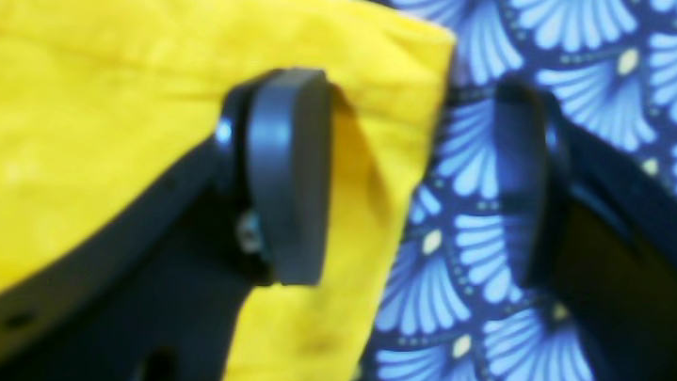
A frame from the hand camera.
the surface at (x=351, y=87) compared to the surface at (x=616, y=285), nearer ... the surface at (x=616, y=285)
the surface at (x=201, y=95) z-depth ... 123 mm
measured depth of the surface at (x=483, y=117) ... 119 mm
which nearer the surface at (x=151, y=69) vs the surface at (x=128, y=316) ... the surface at (x=128, y=316)
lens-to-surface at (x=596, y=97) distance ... 116 mm
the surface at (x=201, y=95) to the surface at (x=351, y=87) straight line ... 35 mm
